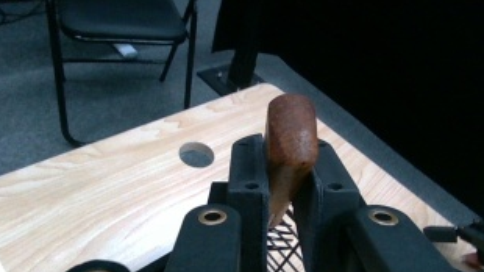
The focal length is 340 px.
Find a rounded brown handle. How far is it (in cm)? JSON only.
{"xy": [291, 141], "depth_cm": 8.3}
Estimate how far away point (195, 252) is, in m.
0.062
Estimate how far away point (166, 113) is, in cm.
141.3
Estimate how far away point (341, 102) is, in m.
1.557
